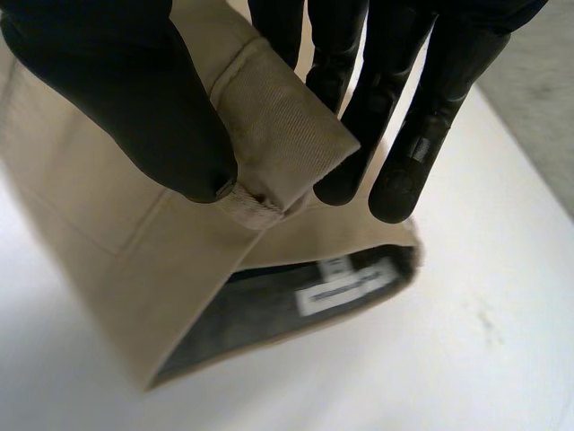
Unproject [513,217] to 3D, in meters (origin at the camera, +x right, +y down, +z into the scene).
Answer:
(0.305, 0.007, 0.466)

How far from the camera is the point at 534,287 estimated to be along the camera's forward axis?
40.9 centimetres

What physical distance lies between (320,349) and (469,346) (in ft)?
0.520

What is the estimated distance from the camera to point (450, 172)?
432 millimetres

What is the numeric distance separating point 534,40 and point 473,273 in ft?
1.454

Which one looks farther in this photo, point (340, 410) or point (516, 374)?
point (516, 374)

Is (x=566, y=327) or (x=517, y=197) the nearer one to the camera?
(x=566, y=327)

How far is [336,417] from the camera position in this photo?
0.223 metres

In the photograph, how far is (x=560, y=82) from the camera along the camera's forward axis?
1.804 feet

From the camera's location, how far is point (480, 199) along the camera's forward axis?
441 mm

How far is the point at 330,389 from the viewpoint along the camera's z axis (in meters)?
0.229

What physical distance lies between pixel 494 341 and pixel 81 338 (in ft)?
1.119

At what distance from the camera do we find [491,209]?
444 mm

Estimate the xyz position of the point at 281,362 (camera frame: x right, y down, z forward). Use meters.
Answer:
(-0.002, 0.093, 0.220)

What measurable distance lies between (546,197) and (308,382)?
1.814 feet

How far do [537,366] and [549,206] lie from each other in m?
0.321

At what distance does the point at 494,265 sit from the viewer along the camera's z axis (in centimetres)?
38.8

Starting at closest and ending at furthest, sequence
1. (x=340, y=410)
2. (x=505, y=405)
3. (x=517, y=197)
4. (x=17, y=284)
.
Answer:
1. (x=17, y=284)
2. (x=340, y=410)
3. (x=505, y=405)
4. (x=517, y=197)

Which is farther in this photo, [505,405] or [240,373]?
[505,405]

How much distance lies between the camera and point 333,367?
23.7cm

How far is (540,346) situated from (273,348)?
31.0cm

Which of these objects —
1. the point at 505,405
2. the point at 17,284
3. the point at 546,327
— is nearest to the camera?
the point at 17,284

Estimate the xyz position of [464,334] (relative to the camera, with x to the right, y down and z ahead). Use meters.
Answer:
(0.160, 0.108, 0.312)
